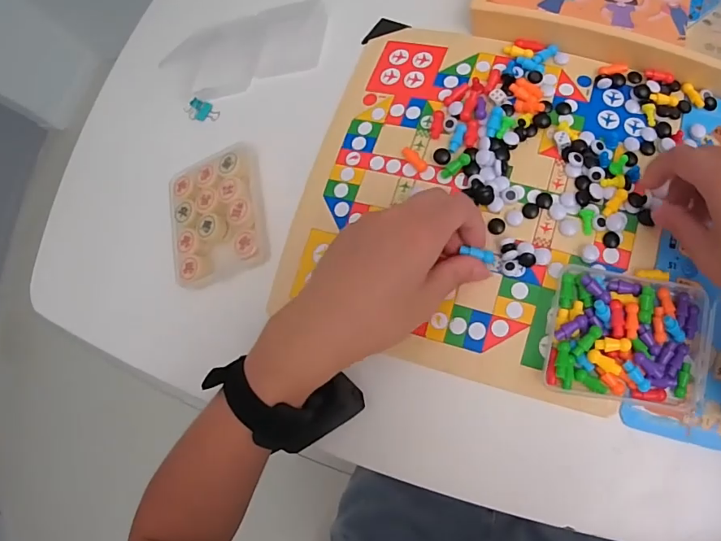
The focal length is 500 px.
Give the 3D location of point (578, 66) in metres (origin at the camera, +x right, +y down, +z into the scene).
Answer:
(0.174, -0.180, 0.373)

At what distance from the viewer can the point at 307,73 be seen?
1.500ft

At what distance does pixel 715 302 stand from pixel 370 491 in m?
0.401

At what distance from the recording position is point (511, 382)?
33.7 centimetres

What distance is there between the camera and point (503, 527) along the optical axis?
17.74 inches

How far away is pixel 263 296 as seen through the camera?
0.421 m

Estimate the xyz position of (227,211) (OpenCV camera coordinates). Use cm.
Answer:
(-11.7, -5.2, 42.2)

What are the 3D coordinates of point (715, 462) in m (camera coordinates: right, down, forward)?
(0.249, 0.136, 0.271)

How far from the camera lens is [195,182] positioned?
1.443ft

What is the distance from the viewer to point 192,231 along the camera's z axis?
42.7cm

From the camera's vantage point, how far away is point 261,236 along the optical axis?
429 mm

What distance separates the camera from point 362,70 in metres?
0.437

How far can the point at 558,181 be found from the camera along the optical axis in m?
0.357
